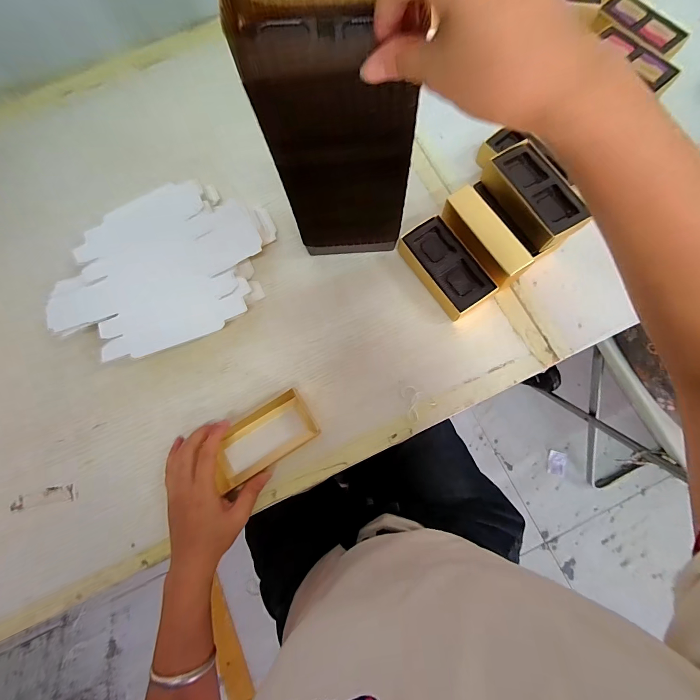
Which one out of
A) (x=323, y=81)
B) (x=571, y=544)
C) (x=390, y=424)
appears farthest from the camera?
(x=571, y=544)

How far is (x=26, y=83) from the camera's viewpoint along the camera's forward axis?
507mm

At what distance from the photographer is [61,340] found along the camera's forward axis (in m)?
0.389

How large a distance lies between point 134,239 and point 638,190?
485 millimetres

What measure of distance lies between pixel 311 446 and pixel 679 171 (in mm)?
349

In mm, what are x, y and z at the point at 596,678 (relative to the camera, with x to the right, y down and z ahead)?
(128, 170, 177)

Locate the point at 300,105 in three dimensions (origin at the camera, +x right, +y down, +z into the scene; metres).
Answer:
(-0.036, -0.178, 0.249)

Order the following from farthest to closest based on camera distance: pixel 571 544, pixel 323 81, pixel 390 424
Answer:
pixel 571 544 → pixel 390 424 → pixel 323 81

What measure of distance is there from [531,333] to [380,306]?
17.7 centimetres

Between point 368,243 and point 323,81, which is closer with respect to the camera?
point 323,81

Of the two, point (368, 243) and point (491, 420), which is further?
point (491, 420)

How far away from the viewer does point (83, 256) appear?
0.414 meters

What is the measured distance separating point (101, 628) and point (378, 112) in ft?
4.981

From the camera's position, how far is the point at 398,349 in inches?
15.62

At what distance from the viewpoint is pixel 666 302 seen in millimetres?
192

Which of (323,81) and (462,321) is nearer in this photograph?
(323,81)

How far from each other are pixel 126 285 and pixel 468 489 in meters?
0.561

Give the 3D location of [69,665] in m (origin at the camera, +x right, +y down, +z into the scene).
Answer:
(-0.800, 0.901, 0.978)

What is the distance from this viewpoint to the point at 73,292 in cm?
38.8

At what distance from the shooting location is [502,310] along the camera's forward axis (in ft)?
1.324

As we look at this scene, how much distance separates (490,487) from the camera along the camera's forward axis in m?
0.581

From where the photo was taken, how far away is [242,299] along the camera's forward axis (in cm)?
39.6

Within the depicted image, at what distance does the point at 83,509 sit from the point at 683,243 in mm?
557
